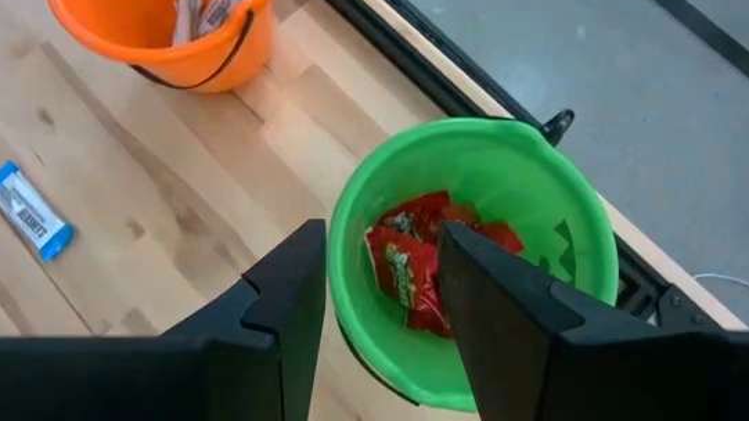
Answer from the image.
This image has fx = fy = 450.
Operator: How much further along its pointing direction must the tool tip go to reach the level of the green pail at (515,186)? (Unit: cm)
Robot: Estimated 19.4 centimeters.
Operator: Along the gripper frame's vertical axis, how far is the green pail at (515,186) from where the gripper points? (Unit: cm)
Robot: You'd move 6.7 centimeters down.
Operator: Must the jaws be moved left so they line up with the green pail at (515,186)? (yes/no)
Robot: no
